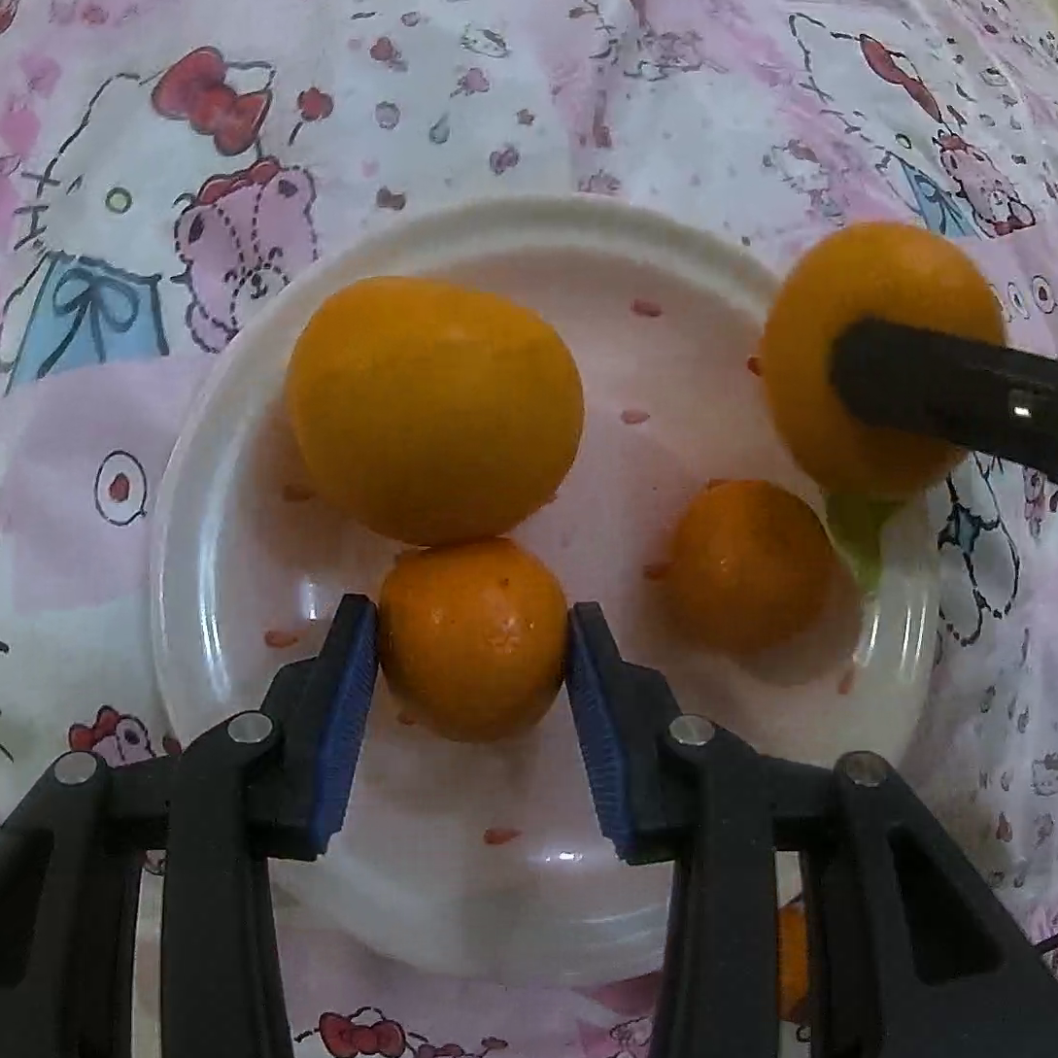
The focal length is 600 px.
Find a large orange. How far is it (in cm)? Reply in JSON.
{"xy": [434, 404], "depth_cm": 9.9}
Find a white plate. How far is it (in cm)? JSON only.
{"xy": [246, 562], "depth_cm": 12.9}
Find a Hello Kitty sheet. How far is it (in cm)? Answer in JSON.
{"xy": [105, 92], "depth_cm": 16.1}
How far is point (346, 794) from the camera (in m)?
0.078
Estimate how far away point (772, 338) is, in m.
0.115
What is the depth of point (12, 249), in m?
0.140
